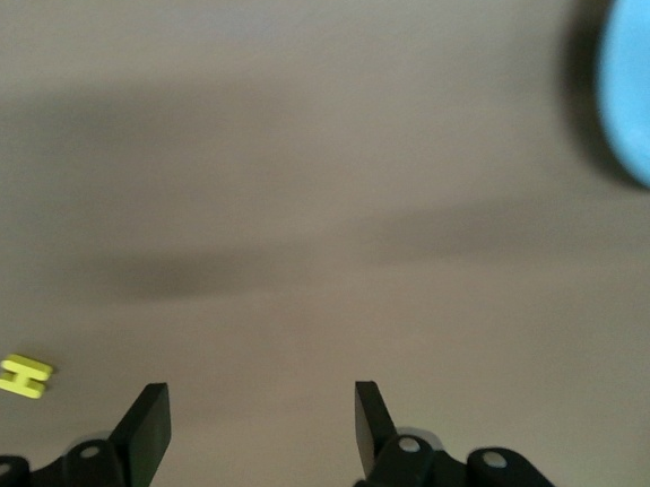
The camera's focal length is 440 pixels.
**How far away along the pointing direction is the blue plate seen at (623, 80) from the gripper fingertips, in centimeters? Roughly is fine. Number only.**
9

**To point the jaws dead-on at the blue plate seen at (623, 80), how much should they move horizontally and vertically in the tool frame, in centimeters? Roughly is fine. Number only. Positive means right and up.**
20, 14

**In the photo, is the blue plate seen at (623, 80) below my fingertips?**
no

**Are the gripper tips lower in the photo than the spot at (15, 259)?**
yes

